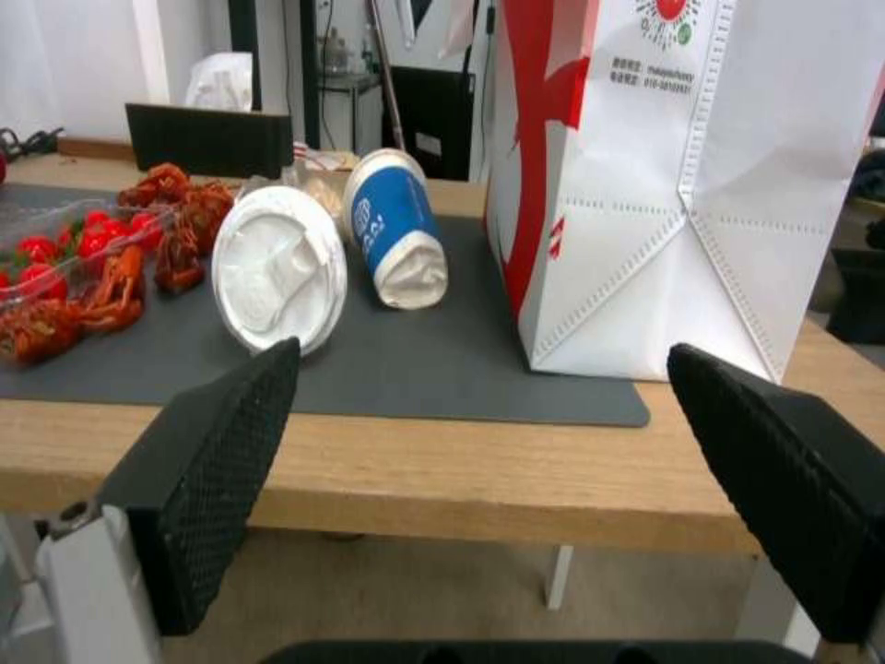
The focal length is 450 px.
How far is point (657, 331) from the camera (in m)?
0.324
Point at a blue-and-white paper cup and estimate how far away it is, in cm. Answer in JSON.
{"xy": [388, 218], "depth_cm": 40.1}
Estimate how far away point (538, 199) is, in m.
0.317
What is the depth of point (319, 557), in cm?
119.5
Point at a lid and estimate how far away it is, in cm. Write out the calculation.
Pixel: (277, 256)
Opposite edges: (212, 270), (346, 270)
Size in pixels = 346 − 212 = 134 px
Real size ≈ 8.7 cm
Distance from the camera = focal length × real size ÷ size in pixels = 450 × 8.7 ÷ 134 = 29.2 cm
